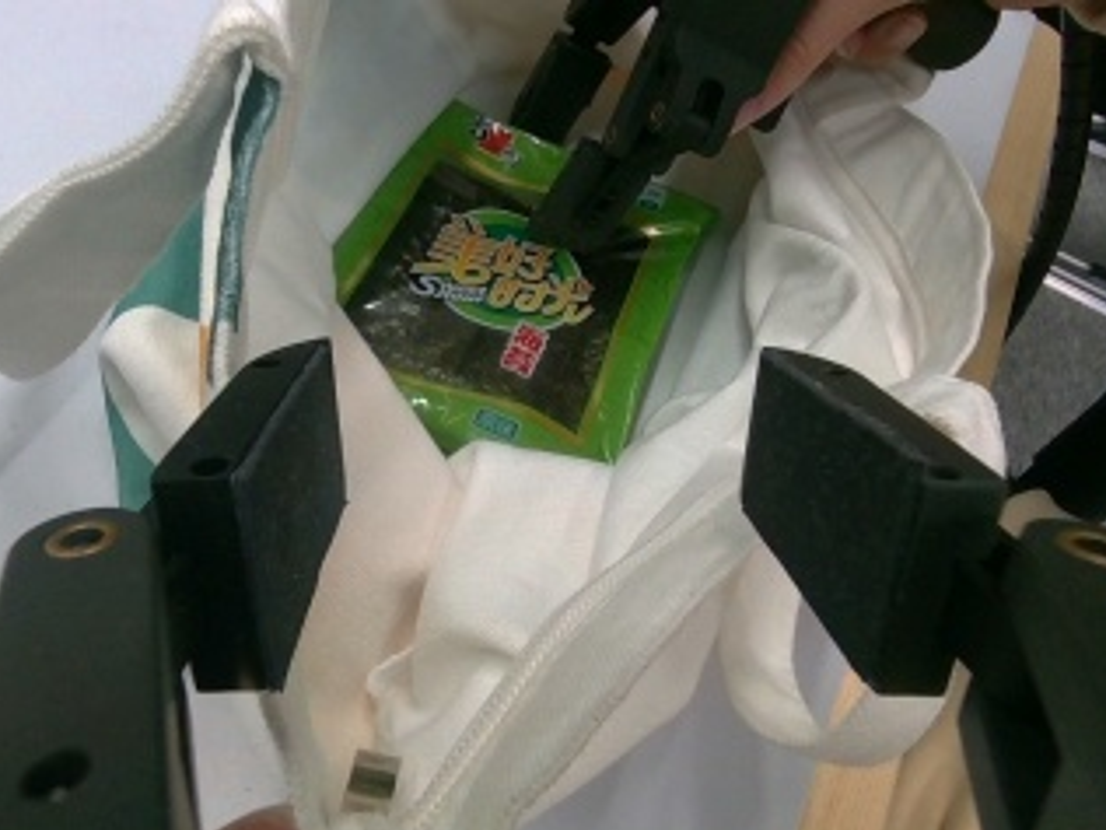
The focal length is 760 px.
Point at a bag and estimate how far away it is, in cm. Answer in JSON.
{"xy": [540, 583], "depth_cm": 17.0}
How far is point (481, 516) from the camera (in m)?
0.18
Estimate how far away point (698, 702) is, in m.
0.21
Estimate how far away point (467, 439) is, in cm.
21.0
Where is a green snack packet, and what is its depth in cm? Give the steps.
Position in the image: (512, 327)
Edges: (345, 232), (653, 358)
Apparent size = sqrt((653 - 345)**2 + (358 - 232)**2) = 333 px
True size ~ 10.5 cm
Depth = focal length * true size / apparent size = 760 * 10.5 / 333 = 24.0 cm
